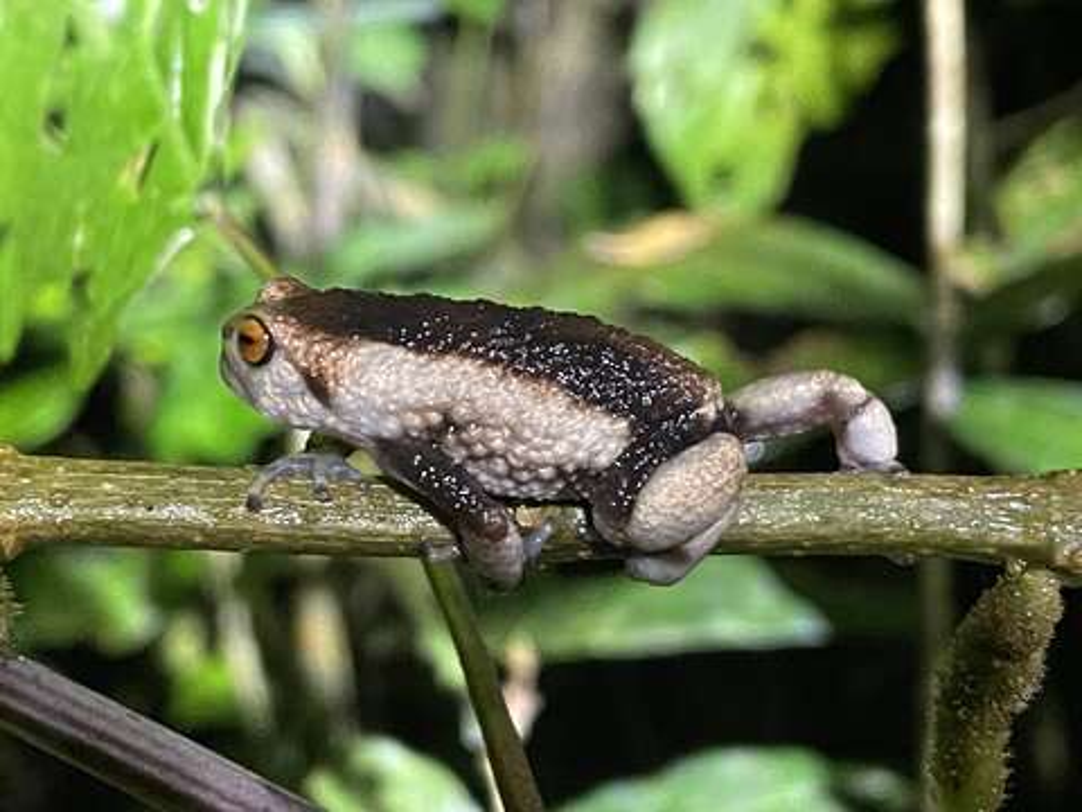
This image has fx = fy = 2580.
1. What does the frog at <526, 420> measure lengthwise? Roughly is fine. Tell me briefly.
Maybe 48 mm.
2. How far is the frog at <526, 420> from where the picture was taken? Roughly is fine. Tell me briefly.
Approximately 181 mm.
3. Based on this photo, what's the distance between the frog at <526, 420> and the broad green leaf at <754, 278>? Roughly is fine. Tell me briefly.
Close to 93 mm.
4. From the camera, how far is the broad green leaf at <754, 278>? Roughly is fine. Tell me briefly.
About 271 mm.
